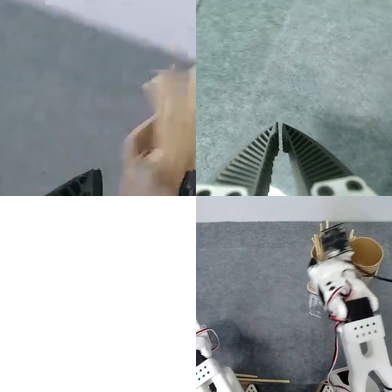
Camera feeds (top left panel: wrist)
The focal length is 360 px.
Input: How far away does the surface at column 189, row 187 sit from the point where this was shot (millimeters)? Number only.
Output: 112
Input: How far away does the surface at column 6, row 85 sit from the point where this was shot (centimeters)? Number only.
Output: 37.3
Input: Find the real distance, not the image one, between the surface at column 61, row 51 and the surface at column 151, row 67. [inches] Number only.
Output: 4.0
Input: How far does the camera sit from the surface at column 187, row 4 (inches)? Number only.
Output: 16.5
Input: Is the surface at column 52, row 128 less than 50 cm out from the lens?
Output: Yes.
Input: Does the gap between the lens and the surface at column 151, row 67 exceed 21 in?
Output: No.
